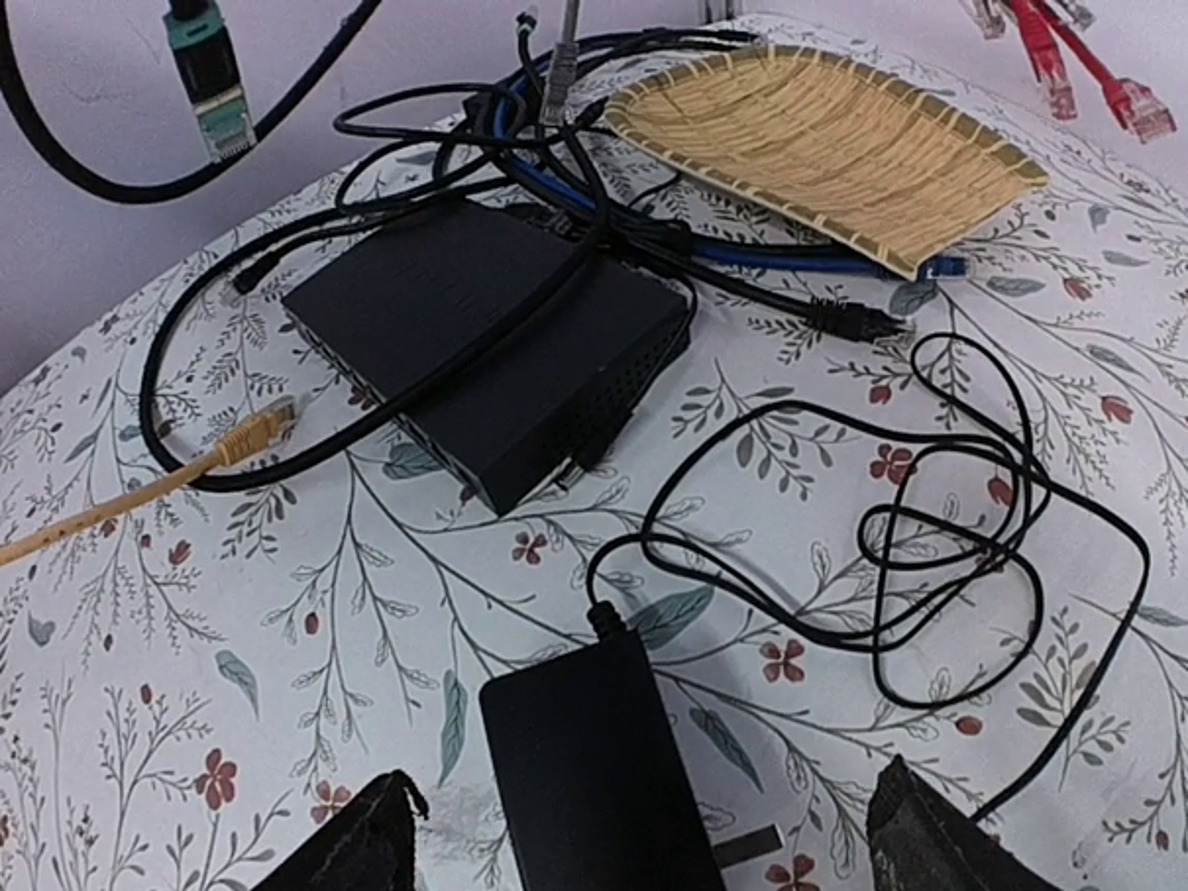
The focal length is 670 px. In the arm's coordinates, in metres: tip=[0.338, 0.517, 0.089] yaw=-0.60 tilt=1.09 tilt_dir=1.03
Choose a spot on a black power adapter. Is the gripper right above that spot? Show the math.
Black power adapter: at (601, 795)
Spot straight below the gripper: (662, 836)
Offset right in the image ≈ -0.013 m
Offset up in the image ≈ 0.009 m
Image right, in the arm's axes = (cos(yaw), sin(yaw)) = (cos(-0.60), sin(-0.60)) = (0.825, -0.565)
Image up, in the arm's axes = (-sin(yaw), cos(yaw)) = (0.565, 0.825)
Move = offset right · image right + offset up · image up = -0.013 · (0.825, -0.565) + 0.009 · (0.565, 0.825) = (-0.006, 0.015) m
Target = tip + move = (0.338, 0.517) + (-0.006, 0.015) = (0.332, 0.532) m
Distance to move = √((-0.006)² + 0.015²) = 0.016 m
Lined up (within 0.02 m)? 0.016 < 0.02, so yes
